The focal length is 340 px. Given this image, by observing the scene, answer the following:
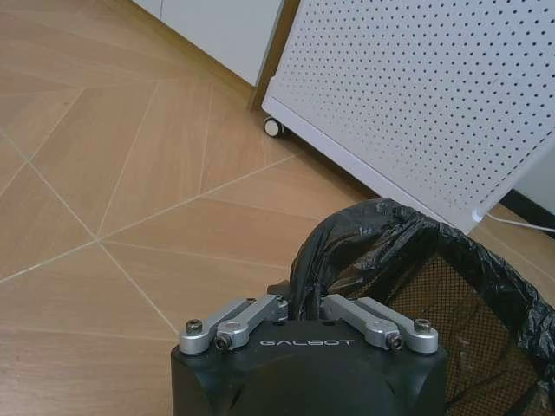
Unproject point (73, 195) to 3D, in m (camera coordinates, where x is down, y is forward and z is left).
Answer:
(-0.027, 0.540, 0.325)

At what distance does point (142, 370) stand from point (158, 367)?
18 mm

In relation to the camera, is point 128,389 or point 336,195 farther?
point 336,195

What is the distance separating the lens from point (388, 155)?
0.708 meters

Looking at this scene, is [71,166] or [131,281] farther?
[71,166]

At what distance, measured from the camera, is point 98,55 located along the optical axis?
88.5 centimetres

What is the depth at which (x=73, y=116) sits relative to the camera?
0.677 m

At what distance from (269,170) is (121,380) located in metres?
0.510

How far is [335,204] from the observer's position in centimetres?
77.4

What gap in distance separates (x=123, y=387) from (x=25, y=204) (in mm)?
309

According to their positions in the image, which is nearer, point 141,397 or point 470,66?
point 141,397

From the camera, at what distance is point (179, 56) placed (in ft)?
3.421

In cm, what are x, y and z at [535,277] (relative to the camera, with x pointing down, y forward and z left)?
(16.4, 85.2, -64.4)

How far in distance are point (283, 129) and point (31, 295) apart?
0.639 meters

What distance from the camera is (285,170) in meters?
0.801

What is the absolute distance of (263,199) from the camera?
0.697 meters

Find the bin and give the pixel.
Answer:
(434, 287)

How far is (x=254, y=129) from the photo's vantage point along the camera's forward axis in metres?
0.887
